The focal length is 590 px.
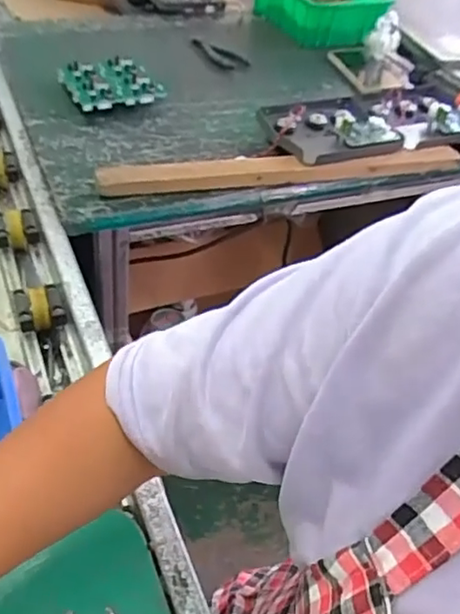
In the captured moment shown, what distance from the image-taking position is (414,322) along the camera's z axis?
0.22 metres

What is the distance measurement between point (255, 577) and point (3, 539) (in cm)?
28.2

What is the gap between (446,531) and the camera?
0.21 meters

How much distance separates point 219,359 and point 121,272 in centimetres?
56.2

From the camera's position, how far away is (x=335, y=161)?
0.82 metres

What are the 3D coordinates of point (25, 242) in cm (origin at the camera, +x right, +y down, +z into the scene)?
(-25.5, -7.7, 72.8)

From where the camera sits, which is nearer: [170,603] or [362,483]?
[362,483]

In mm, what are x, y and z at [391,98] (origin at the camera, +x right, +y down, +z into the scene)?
(236, -304, 979)

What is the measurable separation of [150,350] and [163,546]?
18.1 cm

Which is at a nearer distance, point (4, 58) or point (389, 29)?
point (4, 58)

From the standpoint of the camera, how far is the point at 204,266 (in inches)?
47.08

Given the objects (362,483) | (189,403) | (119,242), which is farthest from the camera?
(119,242)

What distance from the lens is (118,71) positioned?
3.090 ft

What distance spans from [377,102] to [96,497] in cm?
81.2

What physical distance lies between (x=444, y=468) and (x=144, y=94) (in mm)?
810

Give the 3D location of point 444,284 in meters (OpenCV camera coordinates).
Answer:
(0.071, -0.006, 0.212)

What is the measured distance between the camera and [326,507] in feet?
0.89

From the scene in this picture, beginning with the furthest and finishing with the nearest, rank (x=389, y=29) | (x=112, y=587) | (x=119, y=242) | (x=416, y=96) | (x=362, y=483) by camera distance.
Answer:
1. (x=389, y=29)
2. (x=416, y=96)
3. (x=119, y=242)
4. (x=112, y=587)
5. (x=362, y=483)

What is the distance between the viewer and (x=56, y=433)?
0.32 m

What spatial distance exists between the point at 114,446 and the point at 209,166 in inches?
20.23

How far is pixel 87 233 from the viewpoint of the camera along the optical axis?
2.334 ft

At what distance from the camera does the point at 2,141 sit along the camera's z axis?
0.90m

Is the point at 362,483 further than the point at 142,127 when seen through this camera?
No
